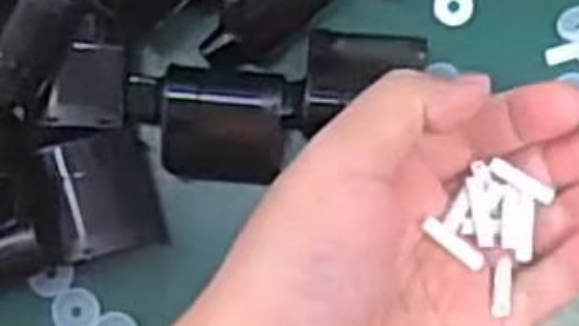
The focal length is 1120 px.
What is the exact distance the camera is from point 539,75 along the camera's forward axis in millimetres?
405

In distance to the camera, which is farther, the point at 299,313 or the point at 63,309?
the point at 63,309

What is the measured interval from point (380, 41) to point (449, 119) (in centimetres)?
7.9

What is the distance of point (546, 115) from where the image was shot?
353 mm

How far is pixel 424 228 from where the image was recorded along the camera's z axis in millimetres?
351

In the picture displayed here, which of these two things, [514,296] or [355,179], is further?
[514,296]

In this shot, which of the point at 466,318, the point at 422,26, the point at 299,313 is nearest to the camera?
the point at 299,313

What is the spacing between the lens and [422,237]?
1.153 ft

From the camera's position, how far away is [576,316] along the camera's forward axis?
0.396 m

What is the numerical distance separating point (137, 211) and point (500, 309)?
0.453 feet

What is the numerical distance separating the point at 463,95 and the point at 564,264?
6.4 centimetres

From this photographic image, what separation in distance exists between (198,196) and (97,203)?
0.122ft

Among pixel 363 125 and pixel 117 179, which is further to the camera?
pixel 117 179

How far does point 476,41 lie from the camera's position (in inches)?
16.02

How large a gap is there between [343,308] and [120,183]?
0.133 metres

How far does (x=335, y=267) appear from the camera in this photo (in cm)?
30.3

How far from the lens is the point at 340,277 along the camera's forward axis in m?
0.304

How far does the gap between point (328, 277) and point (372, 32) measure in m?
0.130

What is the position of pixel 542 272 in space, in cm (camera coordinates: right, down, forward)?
(8.0, 3.5, 35.6)

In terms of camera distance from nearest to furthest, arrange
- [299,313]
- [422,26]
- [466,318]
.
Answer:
1. [299,313]
2. [466,318]
3. [422,26]

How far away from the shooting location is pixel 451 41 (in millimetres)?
407

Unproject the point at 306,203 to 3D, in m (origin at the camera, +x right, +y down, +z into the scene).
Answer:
(0.005, 0.011, 0.306)

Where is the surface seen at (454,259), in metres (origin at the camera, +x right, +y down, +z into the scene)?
(0.052, 0.030, 0.353)
